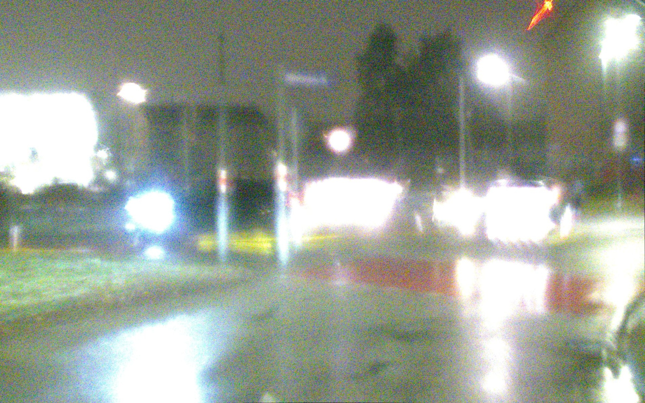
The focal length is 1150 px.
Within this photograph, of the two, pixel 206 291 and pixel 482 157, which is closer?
pixel 206 291

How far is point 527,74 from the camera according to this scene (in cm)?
2960

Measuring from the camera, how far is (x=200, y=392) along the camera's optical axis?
830cm

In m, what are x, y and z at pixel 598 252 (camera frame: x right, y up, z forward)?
(7.01, -1.38, 29.06)

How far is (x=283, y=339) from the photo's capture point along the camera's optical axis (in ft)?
35.9

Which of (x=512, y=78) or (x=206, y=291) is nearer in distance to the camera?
(x=206, y=291)

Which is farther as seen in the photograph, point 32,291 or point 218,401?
point 32,291

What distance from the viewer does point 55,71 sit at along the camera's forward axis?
13078 millimetres

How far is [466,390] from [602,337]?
129 inches

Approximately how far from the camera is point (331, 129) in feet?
124

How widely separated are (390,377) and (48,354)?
3047mm

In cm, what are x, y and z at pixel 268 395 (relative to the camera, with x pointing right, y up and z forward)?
(-37, -141, 825)

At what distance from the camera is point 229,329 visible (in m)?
11.6

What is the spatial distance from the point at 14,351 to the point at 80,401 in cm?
255

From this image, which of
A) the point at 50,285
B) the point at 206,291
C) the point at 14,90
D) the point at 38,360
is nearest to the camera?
the point at 38,360

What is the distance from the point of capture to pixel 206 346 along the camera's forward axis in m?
10.4

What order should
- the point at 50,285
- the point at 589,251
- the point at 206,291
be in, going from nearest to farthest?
the point at 50,285 < the point at 206,291 < the point at 589,251

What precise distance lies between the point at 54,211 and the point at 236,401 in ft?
87.8

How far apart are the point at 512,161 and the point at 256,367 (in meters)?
21.4

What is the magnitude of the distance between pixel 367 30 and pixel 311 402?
3048 centimetres

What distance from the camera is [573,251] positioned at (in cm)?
2931

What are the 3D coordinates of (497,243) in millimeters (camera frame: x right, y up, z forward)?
(4607, -1181, 29896)

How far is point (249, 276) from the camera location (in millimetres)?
17351
